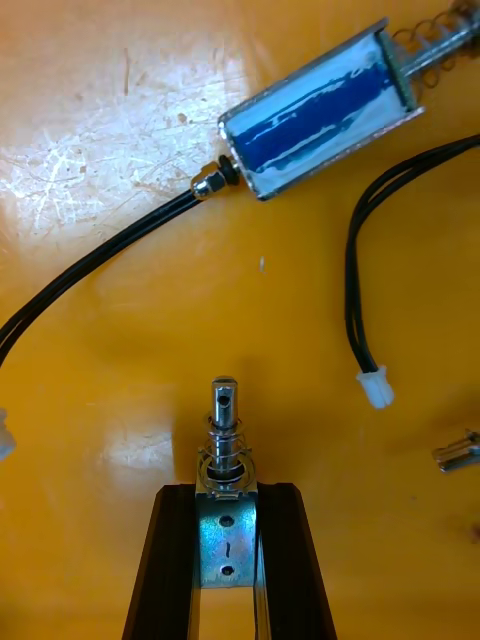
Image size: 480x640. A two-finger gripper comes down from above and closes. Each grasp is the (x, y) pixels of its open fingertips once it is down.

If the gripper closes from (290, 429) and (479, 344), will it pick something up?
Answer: Yes

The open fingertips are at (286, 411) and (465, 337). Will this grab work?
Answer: Yes

